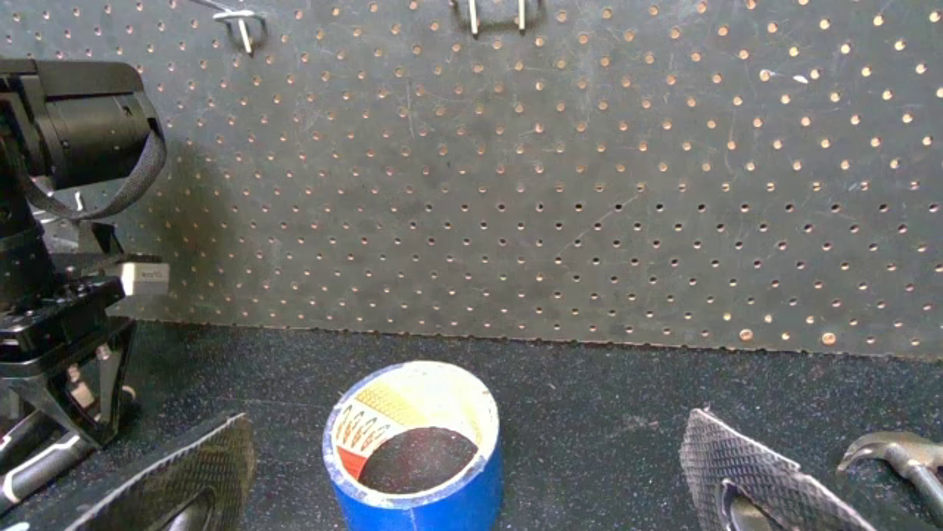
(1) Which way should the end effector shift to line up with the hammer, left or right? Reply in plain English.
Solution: Relative to my fingers, the hammer is on my right.
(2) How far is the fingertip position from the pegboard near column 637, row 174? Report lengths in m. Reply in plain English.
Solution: The pegboard sits 0.25 metres from the gripper's fingertips.
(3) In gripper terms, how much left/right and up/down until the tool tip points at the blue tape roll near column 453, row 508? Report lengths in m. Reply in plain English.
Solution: You point straight at the blue tape roll after moving 0.01 metres left and 0.11 metres down.
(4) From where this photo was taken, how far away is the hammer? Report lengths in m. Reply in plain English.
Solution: The depth of the hammer is 0.24 metres.
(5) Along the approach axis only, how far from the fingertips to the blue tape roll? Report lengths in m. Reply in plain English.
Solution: Projected onto the approach axis, the distance from the fingertips to the blue tape roll comes to 0.06 metres.
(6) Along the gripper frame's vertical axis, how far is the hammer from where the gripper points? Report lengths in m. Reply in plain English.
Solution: In the tool frame, the up-or-down offset from the tool line to the hammer is 0.12 metres down.
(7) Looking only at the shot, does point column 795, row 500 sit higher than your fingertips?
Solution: No.
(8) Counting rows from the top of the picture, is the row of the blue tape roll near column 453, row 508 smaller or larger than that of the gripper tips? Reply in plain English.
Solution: The row number is larger for the blue tape roll near column 453, row 508.
